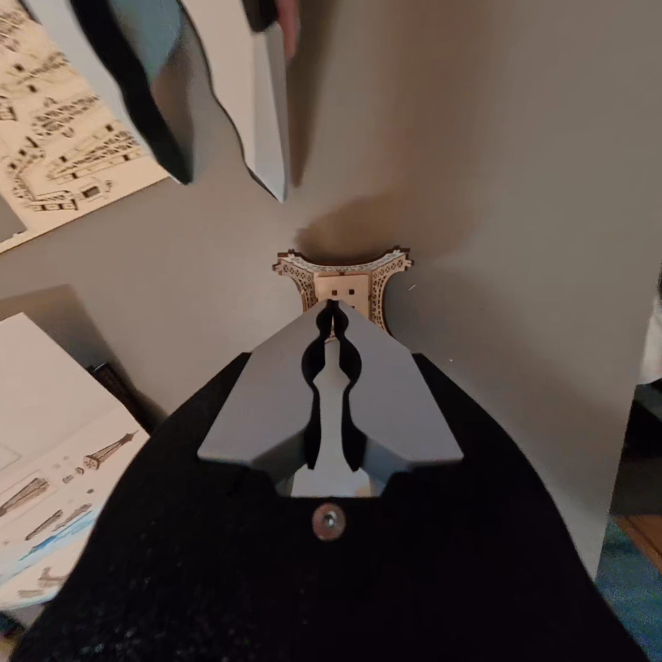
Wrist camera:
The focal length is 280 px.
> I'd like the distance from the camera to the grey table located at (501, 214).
6.6 inches
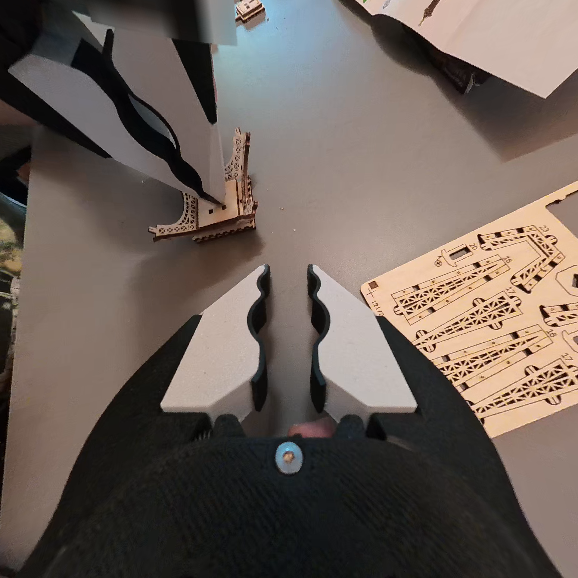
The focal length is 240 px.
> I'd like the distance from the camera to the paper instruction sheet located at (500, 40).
5.5 inches
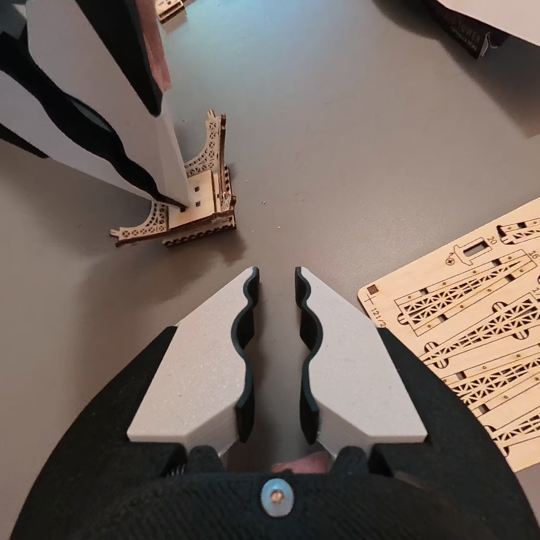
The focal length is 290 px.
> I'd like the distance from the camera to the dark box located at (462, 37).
7.2 inches
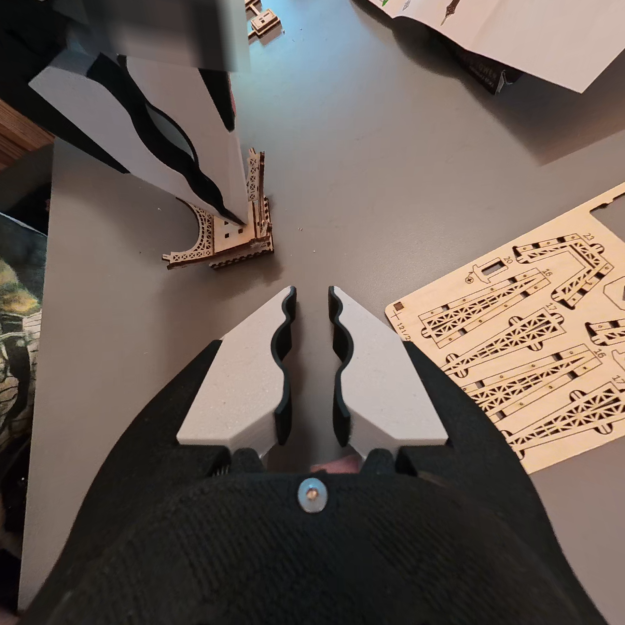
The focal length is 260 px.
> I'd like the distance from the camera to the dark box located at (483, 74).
6.6 inches
